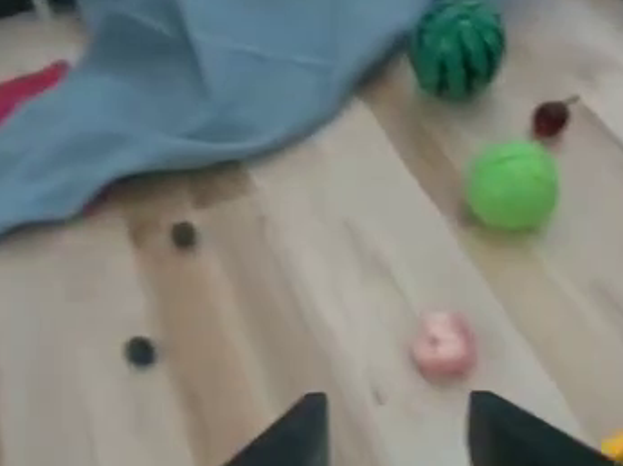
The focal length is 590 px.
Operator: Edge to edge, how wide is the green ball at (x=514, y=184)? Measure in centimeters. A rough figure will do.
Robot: 5 cm
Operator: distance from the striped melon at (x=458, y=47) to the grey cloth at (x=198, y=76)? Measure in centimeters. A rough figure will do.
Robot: 18 cm
